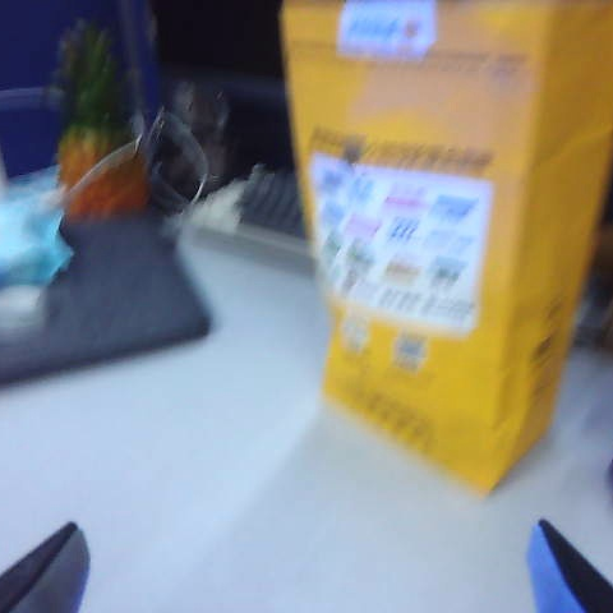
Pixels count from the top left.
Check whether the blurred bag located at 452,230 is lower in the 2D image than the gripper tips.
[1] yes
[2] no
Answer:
2
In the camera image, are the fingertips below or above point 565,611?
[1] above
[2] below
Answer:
1
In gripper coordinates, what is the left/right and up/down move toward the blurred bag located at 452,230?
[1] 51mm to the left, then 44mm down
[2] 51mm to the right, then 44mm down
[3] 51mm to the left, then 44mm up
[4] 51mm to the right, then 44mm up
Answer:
2
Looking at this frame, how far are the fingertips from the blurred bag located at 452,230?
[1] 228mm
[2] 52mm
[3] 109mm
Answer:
1
